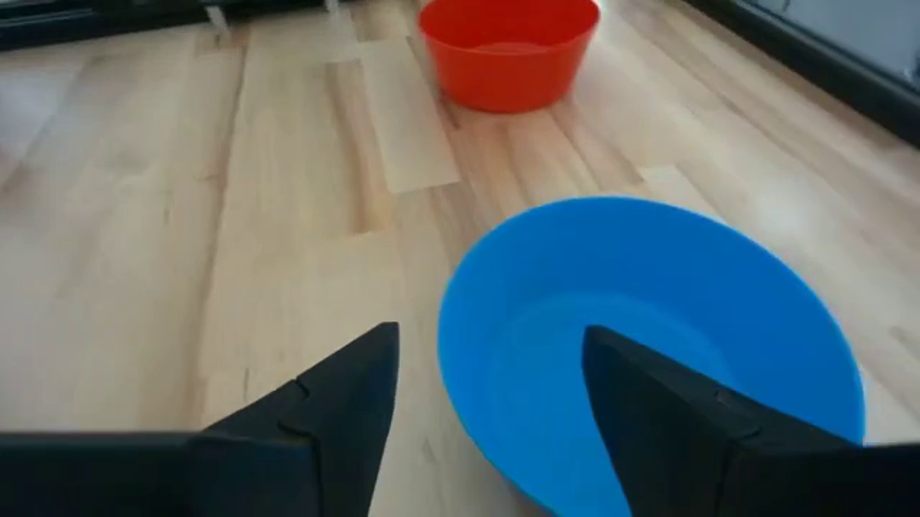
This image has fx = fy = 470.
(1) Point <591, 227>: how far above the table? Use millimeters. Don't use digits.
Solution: thirty-six millimetres
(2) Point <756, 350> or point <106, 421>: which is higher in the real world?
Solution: point <756, 350>
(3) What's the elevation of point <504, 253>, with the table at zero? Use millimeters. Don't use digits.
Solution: thirty-eight millimetres
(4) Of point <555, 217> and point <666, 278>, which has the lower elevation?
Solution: point <666, 278>
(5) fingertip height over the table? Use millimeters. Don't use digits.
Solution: seventy-five millimetres
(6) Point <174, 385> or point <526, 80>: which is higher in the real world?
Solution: point <526, 80>
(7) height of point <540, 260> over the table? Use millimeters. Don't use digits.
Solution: twenty-seven millimetres
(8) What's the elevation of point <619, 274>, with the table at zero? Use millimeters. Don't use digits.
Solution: fifteen millimetres
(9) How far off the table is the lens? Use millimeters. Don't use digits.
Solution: one hundred seventy millimetres
